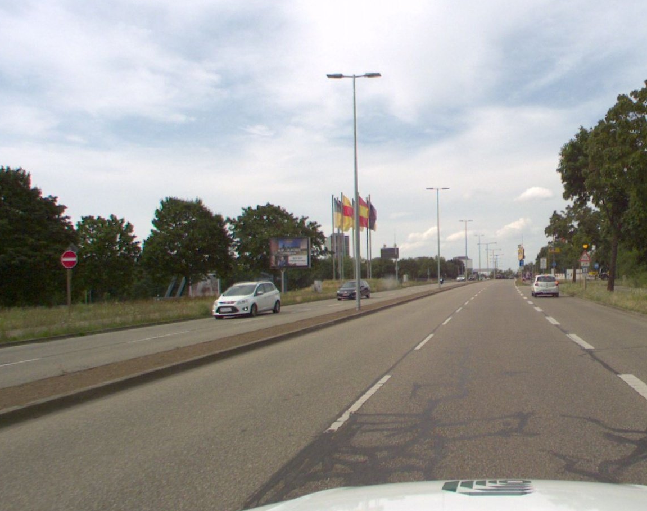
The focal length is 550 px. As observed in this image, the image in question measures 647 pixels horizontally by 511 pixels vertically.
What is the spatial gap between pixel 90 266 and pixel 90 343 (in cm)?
6162

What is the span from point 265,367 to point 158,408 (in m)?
3.00

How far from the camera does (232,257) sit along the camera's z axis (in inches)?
3168

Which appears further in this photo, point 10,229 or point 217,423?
point 10,229

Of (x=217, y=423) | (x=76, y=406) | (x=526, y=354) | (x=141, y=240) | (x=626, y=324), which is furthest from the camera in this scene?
(x=141, y=240)

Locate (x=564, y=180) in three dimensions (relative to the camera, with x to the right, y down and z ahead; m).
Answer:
(13.81, -4.39, 29.17)

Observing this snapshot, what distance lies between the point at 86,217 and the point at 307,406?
261 feet

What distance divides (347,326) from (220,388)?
9670 millimetres

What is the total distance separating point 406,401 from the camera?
676cm

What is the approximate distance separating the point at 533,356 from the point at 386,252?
7005 centimetres

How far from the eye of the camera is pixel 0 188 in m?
64.4

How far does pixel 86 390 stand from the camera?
8.20 metres

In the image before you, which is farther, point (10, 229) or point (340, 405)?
point (10, 229)

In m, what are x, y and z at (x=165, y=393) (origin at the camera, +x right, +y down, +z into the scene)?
(-2.05, 1.91, 8.52)

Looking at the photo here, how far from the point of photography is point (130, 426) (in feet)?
21.8

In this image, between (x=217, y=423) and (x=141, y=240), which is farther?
(x=141, y=240)

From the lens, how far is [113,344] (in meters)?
17.5

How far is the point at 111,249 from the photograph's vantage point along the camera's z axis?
258ft

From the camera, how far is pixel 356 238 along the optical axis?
24325 mm

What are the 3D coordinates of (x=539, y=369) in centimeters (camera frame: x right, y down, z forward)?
(351, 183, 830)

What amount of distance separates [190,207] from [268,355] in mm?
70256

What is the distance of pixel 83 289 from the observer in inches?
3361

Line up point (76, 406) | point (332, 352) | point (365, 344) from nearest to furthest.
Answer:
point (76, 406), point (332, 352), point (365, 344)
